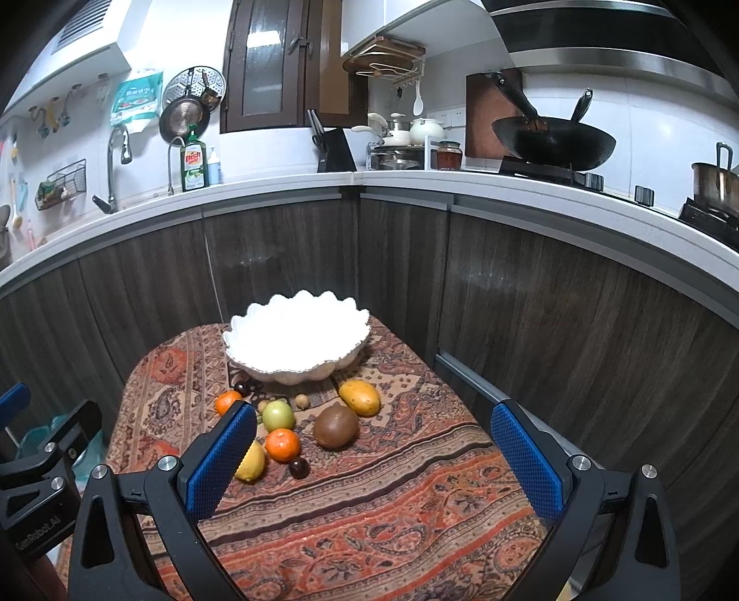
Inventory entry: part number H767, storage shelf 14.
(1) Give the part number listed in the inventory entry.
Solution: H767
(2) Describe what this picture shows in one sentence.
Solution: A gripper with blue pads reaches over a patterned cloth holding a white scalloped bowl and assorted fruit, in a kitchen with dark wood-grain cabinets and a wok on the stove.
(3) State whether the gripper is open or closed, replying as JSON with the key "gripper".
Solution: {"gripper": "open"}
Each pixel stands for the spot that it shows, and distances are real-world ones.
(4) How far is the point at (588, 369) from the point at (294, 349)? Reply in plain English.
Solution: Straight line: 0.530 meters.
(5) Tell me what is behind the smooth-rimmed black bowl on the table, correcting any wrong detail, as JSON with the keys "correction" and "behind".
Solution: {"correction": "the bowl on the table is white with a scalloped rim", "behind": "dark wood-grain cabinets"}
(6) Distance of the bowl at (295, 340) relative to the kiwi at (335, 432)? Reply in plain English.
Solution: The distance is about 0.286 meters.
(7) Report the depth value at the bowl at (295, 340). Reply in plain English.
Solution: I'd estimate 0.582 meters.
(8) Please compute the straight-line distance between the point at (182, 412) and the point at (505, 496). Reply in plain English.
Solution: About 0.499 meters, straight-line.
